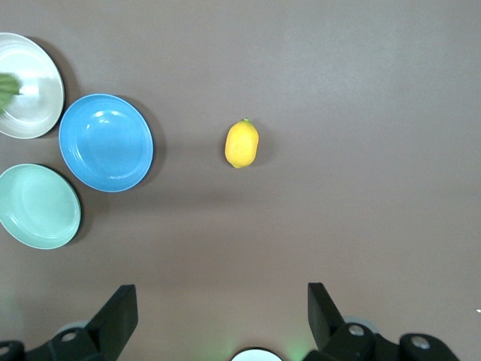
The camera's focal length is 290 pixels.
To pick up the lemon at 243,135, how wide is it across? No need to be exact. Close to 2in.
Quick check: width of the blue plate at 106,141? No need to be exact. roughly 8in
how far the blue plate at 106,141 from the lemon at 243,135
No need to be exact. About 12in apart.
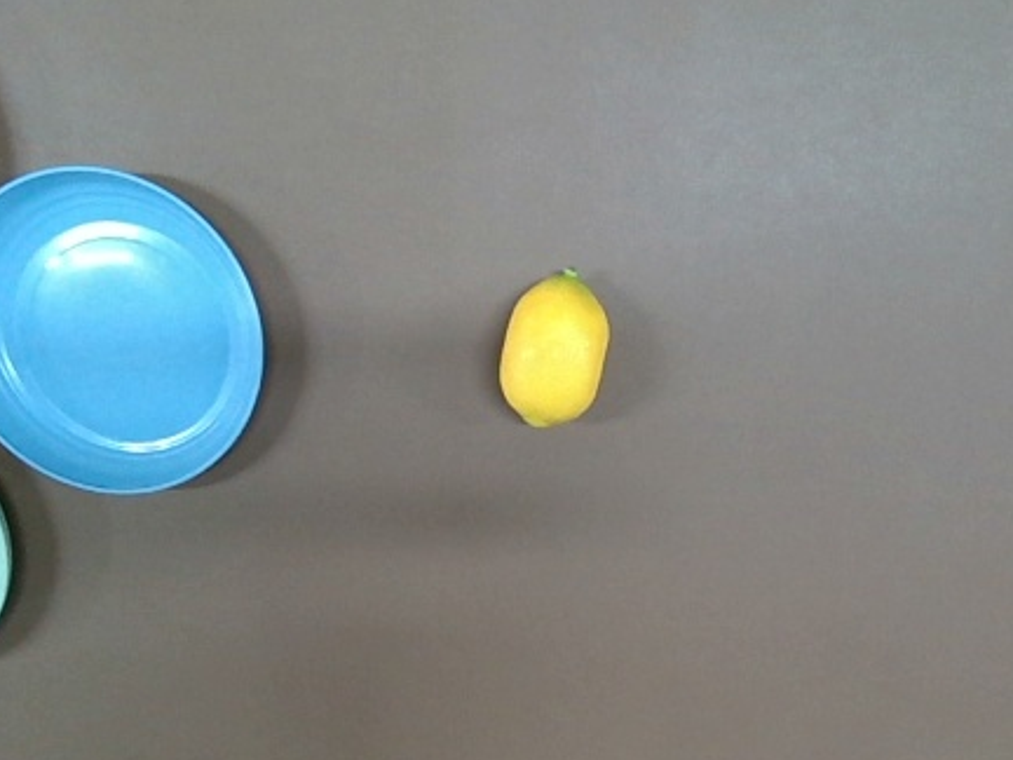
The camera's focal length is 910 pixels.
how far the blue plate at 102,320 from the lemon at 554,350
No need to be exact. About 12in apart.
